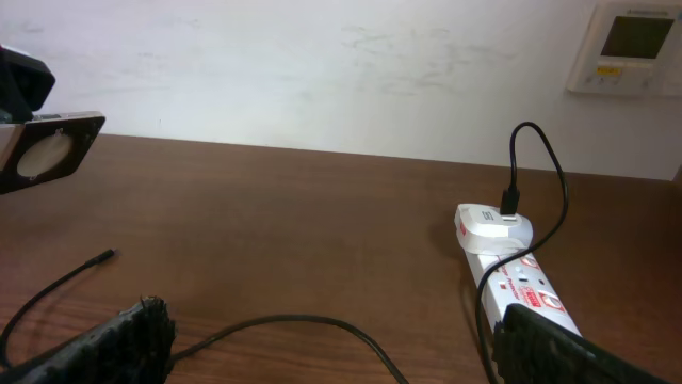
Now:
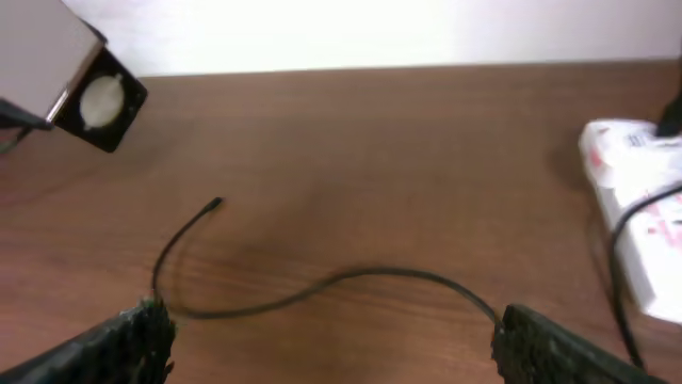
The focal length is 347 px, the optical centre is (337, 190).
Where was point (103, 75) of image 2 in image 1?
moved
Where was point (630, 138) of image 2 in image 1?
[484, 213]
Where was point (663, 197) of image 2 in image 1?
[510, 260]
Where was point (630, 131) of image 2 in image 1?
[484, 209]
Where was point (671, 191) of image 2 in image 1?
[516, 255]
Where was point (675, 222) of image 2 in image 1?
[519, 280]
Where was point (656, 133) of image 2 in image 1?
[500, 212]
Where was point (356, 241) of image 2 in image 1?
[256, 297]
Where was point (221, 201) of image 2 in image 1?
[113, 253]
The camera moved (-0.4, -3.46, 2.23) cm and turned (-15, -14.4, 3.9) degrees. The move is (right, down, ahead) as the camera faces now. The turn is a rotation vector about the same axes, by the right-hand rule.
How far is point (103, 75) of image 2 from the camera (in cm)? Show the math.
Same point in image 1: it moved, so can't triangulate
Depth by eye ≈ 27.3 cm
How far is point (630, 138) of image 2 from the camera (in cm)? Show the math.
Same point in image 1: (484, 213)
Lens distortion: small
Without the rotation = (484, 213) rotated by (15, 14.4, -3.9) degrees = (606, 102)
Shift in y = 102 − 138 = -36 px
Pixels from centre = 102 − 190 = -88 px
Depth = (focal length × move down − pixels from centre × move ahead) ÷ shift = (347 × (-3.46) − (-88) × 2.23) ÷ (-36) = (-1200.62 − (-196.24)) ÷ (-36) = -1004.38 ÷ (-36) = 27.9 cm
